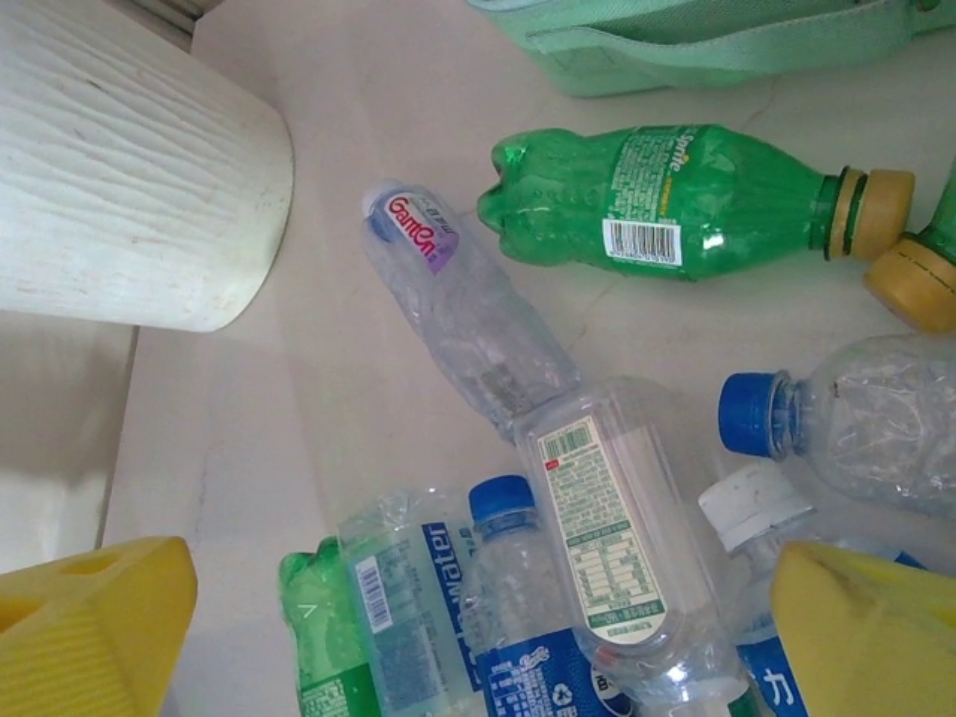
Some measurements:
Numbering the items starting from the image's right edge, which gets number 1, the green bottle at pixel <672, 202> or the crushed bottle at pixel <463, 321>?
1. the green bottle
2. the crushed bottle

1. the green bottle

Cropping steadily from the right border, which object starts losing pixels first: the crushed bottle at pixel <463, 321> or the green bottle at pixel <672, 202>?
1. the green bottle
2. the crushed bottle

1. the green bottle

